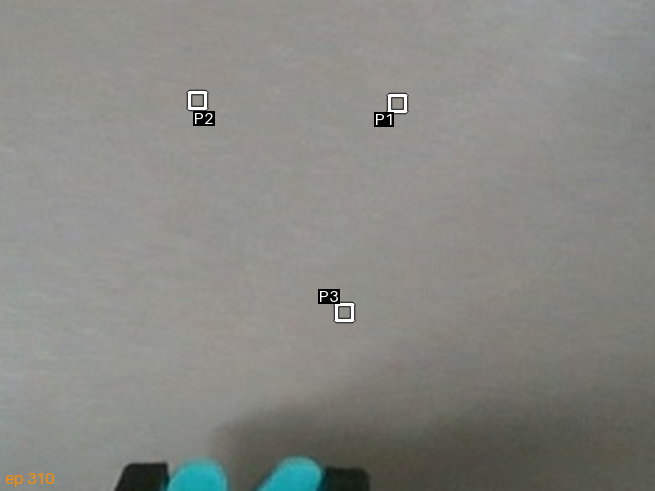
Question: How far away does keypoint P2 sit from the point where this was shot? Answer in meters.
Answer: 0.169

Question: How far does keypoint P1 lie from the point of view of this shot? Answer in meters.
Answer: 0.164

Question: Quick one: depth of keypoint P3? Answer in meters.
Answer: 0.167

